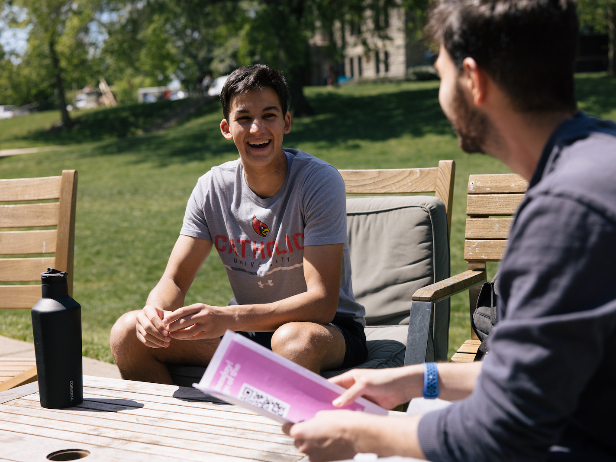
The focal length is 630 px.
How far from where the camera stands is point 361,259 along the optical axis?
3.63 metres

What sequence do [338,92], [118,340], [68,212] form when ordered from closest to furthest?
[118,340] < [68,212] < [338,92]

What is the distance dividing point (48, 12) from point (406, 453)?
791 inches

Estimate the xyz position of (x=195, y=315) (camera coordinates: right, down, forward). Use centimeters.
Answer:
(-40, 30, 224)

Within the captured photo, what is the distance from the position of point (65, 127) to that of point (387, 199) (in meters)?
29.8

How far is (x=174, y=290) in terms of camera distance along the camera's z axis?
281cm

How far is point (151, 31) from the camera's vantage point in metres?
20.0

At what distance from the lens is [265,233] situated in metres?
2.82

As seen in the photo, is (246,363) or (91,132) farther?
(91,132)

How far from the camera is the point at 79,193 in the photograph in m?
13.7

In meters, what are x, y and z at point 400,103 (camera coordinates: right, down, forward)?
(3.05, -4.22, 20.76)

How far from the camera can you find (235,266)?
2873 mm

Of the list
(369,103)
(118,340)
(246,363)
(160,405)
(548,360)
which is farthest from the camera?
(369,103)

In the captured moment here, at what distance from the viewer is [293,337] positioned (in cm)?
242

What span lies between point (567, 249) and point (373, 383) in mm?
604

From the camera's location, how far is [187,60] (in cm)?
2957

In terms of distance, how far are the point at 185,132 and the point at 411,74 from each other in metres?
14.6

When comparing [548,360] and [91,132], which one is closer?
[548,360]

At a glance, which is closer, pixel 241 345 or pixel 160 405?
pixel 241 345

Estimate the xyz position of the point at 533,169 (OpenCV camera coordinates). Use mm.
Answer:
(451, -122, 1251)

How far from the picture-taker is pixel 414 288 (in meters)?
3.37

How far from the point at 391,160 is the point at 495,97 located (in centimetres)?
1248

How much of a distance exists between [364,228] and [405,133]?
42.5ft
